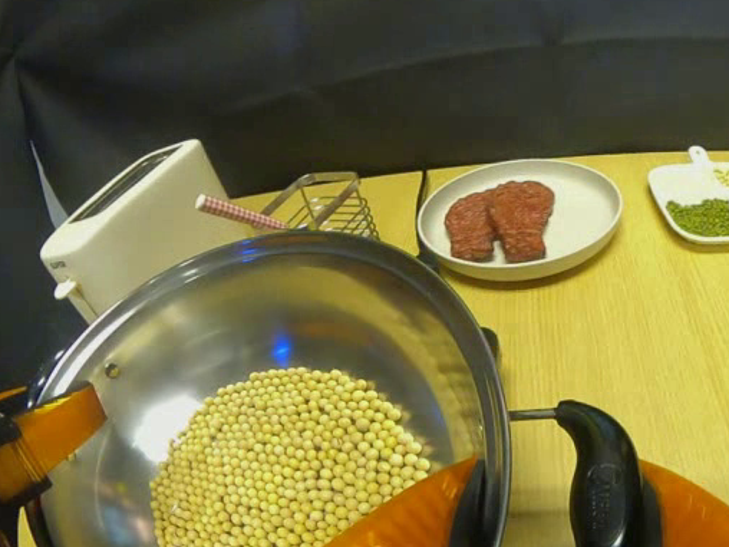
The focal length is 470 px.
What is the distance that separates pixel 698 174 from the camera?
402 millimetres

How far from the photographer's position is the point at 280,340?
27.6 centimetres

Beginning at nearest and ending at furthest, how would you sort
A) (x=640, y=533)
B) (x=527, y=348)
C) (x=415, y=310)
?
(x=640, y=533), (x=415, y=310), (x=527, y=348)

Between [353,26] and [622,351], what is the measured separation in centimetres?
52.3

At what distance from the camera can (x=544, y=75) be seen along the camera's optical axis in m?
0.485

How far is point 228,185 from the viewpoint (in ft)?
2.492

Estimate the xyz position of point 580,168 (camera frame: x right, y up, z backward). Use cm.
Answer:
(23.1, 13.5, -45.4)

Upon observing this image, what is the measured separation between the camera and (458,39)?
0.491 metres

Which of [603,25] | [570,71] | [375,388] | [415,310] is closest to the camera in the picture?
[415,310]

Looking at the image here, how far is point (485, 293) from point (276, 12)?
19.62 inches

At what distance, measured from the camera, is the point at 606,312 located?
0.321 meters

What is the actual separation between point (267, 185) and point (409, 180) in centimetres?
25.9

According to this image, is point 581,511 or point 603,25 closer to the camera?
point 581,511

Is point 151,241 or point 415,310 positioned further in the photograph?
point 151,241

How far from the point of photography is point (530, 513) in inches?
8.60

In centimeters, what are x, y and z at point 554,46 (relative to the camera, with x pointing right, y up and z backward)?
(20.1, 31.4, -45.7)

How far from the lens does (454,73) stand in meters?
0.523

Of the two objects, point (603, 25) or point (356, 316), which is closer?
point (356, 316)

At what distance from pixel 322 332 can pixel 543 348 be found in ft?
0.552

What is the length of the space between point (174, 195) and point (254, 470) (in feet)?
1.069

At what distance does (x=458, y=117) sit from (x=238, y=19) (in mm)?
362

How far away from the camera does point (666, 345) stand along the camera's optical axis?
272 millimetres

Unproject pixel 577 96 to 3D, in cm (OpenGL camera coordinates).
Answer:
(24.6, 25.5, -48.8)
